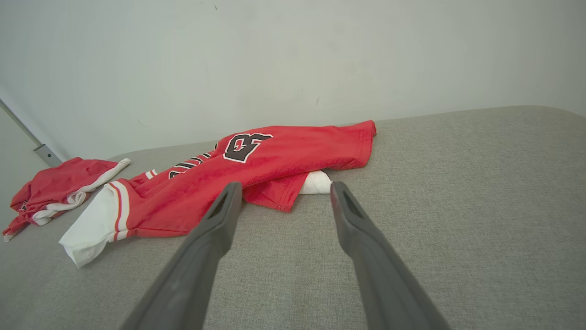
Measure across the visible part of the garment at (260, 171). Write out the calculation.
Physical size ≈ 44.1 cm
Opposite edges: (75, 221), (371, 143)
Size in pixels = √((371 − 75)² + (221 − 143)²) = 306 px
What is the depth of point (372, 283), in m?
0.07
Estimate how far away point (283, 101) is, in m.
0.56
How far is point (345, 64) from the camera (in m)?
0.49
